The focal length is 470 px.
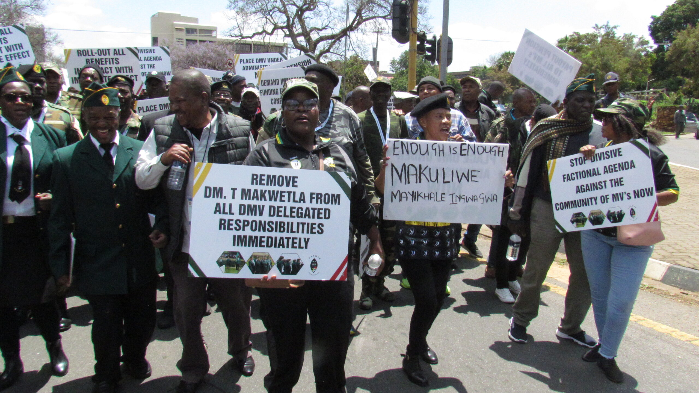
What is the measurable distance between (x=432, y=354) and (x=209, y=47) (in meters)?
52.5

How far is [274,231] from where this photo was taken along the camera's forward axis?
2.37 m

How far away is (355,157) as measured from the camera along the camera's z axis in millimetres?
3576

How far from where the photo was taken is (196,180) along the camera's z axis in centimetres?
230

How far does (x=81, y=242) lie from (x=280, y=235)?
4.75 feet

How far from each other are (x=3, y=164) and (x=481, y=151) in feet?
10.7

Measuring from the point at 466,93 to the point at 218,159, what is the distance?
12.9 ft

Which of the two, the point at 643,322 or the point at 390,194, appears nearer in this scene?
the point at 390,194

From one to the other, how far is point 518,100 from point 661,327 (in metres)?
2.60

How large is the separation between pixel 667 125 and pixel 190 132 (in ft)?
109

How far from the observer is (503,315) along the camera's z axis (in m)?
4.52

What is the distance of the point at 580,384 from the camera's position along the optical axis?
10.8 feet

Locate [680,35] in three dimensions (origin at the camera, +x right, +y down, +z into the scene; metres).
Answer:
(28.66, -13.91, 40.56)

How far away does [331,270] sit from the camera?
2379 millimetres

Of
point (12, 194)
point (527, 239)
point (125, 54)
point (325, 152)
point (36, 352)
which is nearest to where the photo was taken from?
point (325, 152)

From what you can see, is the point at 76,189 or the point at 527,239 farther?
the point at 527,239

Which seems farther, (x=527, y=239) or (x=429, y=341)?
(x=527, y=239)

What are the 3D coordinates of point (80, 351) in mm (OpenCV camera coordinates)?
(-2131, 1229, 3705)

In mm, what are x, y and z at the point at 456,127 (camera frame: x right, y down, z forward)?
(982, -630, 4301)

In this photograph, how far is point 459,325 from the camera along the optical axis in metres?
4.25

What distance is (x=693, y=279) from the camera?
529cm

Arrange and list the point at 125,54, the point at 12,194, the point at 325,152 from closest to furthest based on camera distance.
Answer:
1. the point at 325,152
2. the point at 12,194
3. the point at 125,54

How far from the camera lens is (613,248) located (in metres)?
3.36
